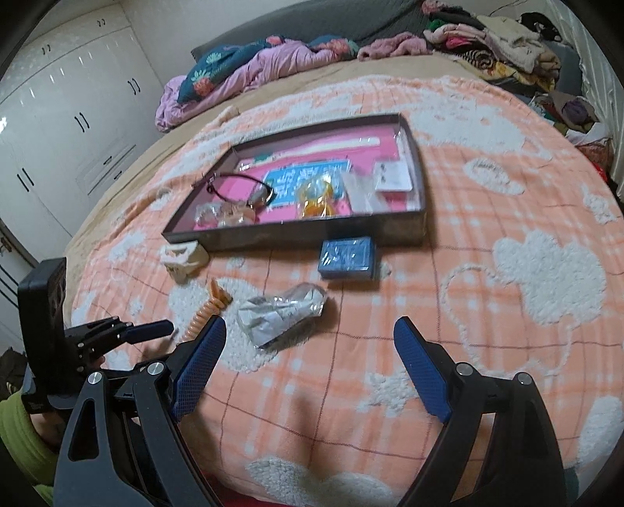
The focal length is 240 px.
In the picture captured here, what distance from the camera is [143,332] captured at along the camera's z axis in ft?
0.622

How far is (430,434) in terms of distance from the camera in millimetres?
107

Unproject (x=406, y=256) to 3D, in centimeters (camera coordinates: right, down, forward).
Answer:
(8.1, -0.1, 18.9)

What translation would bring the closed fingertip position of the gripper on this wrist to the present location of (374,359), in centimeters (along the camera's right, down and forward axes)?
(4.4, 3.5, 2.2)

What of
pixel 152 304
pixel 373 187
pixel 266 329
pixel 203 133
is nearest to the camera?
pixel 266 329

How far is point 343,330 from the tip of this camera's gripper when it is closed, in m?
0.054

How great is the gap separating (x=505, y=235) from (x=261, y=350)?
0.239 m

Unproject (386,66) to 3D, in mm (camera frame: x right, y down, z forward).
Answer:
(328, -811, 745)

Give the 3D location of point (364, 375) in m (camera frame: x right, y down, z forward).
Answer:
(0.037, 0.081, 0.147)

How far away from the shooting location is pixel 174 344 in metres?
0.211

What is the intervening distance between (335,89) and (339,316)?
2.279 feet

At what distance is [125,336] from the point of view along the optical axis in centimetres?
17.4

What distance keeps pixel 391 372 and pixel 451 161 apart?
9.91 inches

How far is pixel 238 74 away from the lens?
3.757 feet

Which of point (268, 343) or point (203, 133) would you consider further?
point (203, 133)

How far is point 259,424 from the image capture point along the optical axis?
145 millimetres

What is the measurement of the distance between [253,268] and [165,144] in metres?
1.275

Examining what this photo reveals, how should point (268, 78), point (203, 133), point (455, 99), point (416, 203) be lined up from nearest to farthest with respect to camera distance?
point (416, 203), point (455, 99), point (203, 133), point (268, 78)

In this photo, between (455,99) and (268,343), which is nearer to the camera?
(268,343)

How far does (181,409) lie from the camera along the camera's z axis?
0.062m

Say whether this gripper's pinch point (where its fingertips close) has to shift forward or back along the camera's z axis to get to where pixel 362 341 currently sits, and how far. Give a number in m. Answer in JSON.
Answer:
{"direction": "forward", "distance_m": 0.034}

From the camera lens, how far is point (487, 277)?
0.497 ft

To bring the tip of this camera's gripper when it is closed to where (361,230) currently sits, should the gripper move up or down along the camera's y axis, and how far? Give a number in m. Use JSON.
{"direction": "up", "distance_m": 0.058}

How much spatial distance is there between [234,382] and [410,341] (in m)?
0.146

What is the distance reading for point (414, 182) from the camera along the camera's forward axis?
222mm

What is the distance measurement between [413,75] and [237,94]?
3.795 ft

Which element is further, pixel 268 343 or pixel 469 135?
pixel 469 135
